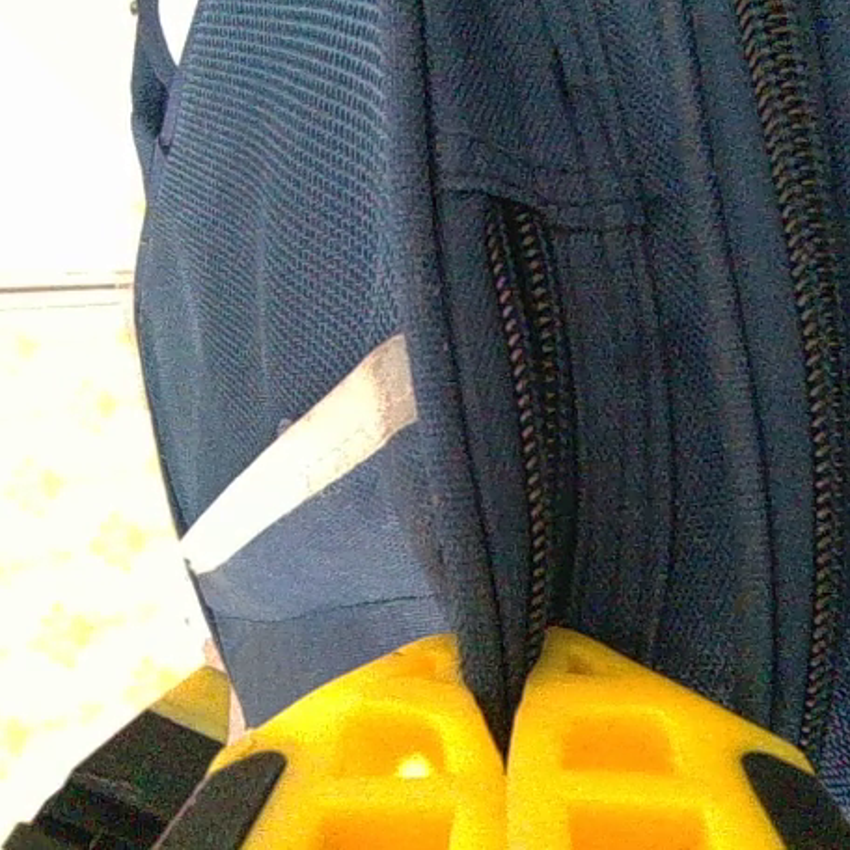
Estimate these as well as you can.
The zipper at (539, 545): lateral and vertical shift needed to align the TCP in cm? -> 0 centimeters right; 2 centimeters up
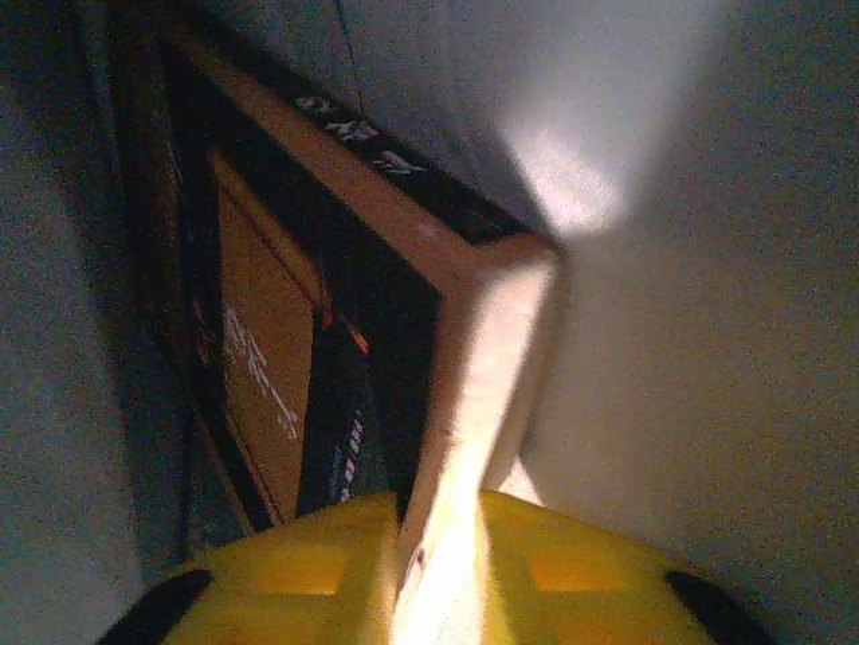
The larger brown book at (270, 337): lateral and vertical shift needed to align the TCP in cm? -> 4 centimeters left; 1 centimeter up
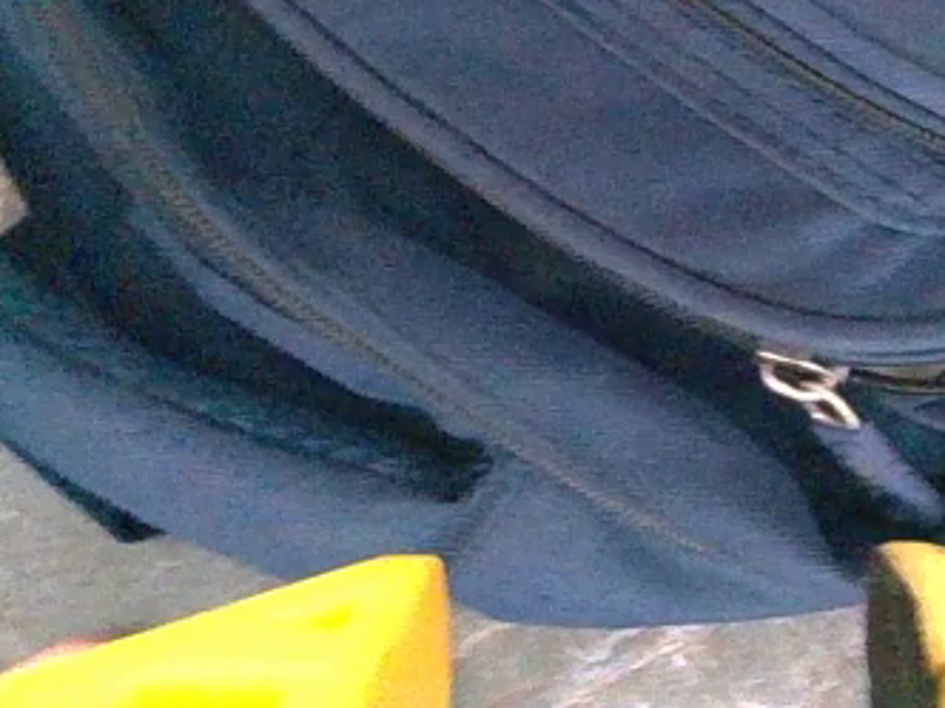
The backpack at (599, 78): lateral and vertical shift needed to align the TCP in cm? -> 1 centimeter left; 1 centimeter up
